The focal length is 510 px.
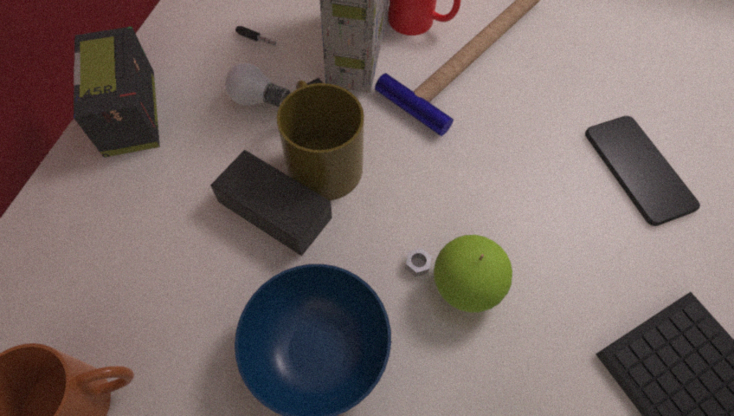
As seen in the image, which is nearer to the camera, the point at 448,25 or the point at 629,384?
the point at 629,384

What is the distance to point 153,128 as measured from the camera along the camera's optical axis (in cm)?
62.0

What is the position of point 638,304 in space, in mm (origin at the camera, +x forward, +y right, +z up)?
(549, 293, -104)

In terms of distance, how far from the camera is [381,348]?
1.595 ft

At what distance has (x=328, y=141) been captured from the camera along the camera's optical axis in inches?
25.10

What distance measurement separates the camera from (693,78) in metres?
0.707

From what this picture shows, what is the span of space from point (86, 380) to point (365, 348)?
0.248 m

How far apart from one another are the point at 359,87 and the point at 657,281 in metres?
0.425

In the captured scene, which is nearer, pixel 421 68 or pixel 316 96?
pixel 316 96

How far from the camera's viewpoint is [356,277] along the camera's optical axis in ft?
1.641

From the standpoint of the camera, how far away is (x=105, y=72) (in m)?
0.586

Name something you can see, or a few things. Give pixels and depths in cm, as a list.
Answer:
- plug [253, 35]: 71.2 cm
- phone [641, 171]: 62.2 cm
- nut [419, 255]: 56.3 cm
- box [273, 201]: 55.3 cm

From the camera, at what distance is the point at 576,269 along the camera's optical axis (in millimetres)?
567

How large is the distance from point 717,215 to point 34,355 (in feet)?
2.434

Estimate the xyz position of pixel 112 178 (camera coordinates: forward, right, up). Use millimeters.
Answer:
(610, -305, 36)

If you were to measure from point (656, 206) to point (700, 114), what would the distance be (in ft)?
0.585

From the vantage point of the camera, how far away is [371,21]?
1.888 ft

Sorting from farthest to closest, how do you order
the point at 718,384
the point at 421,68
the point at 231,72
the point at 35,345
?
the point at 421,68 → the point at 231,72 → the point at 718,384 → the point at 35,345
